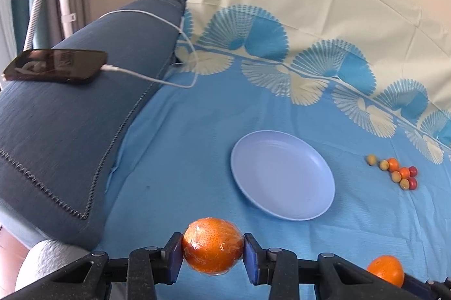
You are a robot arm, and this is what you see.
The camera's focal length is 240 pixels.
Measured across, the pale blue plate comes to 19 centimetres.
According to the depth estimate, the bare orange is 14 centimetres from the camera.
